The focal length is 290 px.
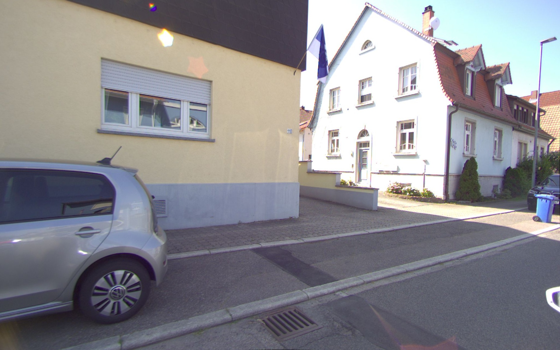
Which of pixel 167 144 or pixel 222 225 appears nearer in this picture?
pixel 167 144

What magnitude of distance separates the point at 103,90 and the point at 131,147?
133 centimetres

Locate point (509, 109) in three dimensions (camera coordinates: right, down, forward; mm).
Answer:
(15895, -4562, 20051)

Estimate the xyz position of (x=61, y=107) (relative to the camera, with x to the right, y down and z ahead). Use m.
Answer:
(-3.93, -1.19, 5.10)

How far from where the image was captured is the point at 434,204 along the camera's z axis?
12341mm

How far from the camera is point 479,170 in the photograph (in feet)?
54.0

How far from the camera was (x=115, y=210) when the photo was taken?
2.73m

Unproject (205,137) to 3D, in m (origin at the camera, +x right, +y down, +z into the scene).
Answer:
(-1.83, -0.91, 6.82)

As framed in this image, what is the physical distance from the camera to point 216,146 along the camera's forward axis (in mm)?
6894

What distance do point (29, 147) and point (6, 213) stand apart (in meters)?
3.37

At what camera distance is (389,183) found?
1508 centimetres

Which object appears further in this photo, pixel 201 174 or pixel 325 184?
pixel 325 184

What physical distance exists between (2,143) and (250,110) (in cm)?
475

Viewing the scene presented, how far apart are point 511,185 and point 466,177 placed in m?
6.49

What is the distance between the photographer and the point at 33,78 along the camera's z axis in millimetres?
4881

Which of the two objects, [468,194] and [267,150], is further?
[468,194]

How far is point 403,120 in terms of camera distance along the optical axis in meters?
15.6

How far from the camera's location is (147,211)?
2.98 metres

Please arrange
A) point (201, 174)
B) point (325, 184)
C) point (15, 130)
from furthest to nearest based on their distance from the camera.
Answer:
point (325, 184)
point (201, 174)
point (15, 130)

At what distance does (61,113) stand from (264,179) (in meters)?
4.51

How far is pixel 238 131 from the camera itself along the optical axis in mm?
7208

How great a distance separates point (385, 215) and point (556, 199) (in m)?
8.47

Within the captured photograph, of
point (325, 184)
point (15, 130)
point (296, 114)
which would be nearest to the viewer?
point (15, 130)
